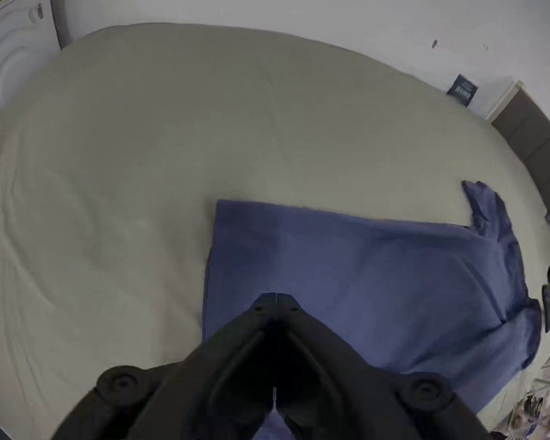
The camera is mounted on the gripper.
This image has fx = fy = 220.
Could you estimate how far pixel (226, 30) is from the camera in millimeters?
Looks like 521 millimeters.
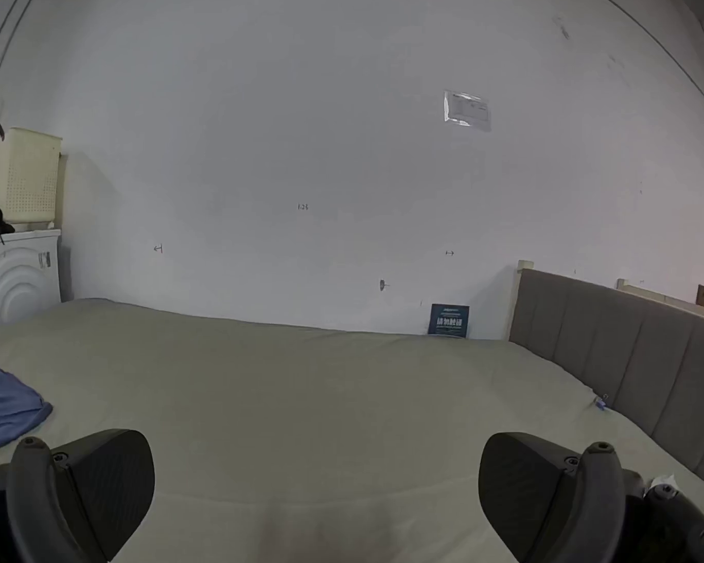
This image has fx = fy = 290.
Could you estimate how far pixel (568, 182) is from the camera in millimeters?
Looks like 1161 millimeters.
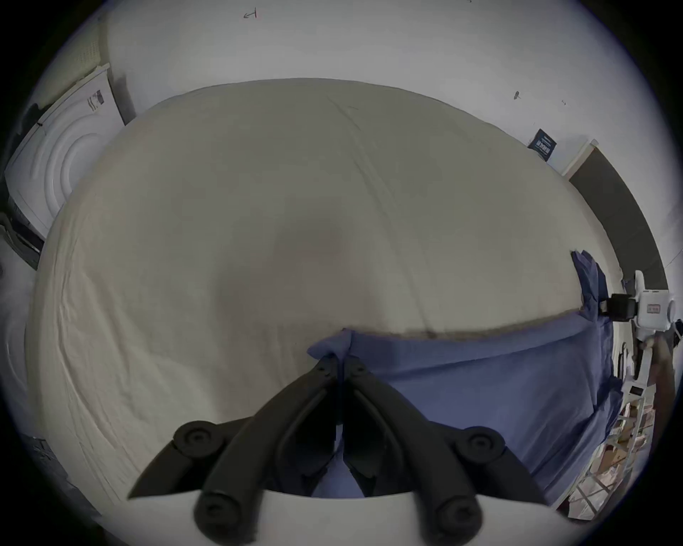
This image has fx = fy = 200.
Could you estimate how far pixel (414, 231) is from the camera in millimeters?
Looks like 179 millimeters.
